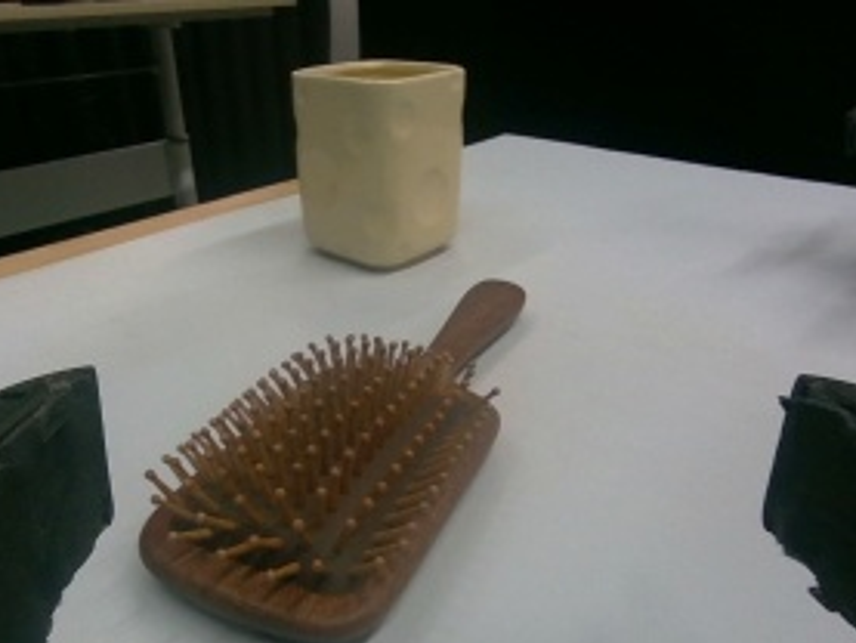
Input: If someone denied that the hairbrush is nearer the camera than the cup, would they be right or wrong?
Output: Wrong
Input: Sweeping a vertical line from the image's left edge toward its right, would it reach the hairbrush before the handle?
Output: Yes
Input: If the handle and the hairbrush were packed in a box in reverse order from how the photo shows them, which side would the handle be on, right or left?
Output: Left
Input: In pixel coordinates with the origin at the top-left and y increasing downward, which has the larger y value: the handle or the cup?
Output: The handle
